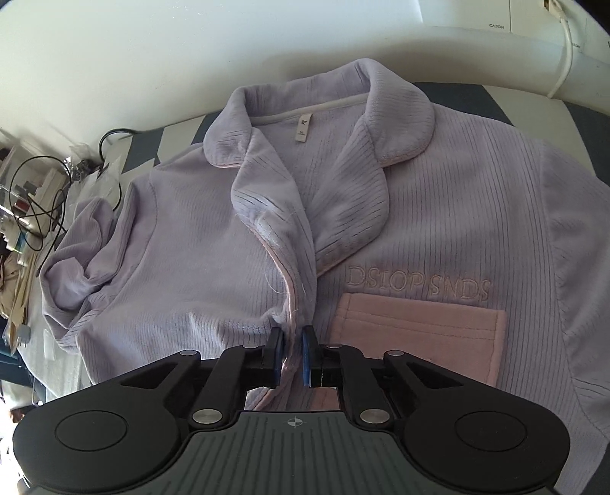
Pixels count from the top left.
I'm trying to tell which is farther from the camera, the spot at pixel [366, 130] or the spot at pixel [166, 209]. the spot at pixel [166, 209]
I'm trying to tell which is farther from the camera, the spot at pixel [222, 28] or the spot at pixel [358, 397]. the spot at pixel [222, 28]
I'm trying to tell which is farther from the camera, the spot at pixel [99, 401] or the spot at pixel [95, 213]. the spot at pixel [95, 213]
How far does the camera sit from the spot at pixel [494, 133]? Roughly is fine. 17 cm
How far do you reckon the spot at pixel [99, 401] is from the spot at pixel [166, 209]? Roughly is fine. 26 cm
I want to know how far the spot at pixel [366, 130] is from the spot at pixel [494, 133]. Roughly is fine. 11 cm
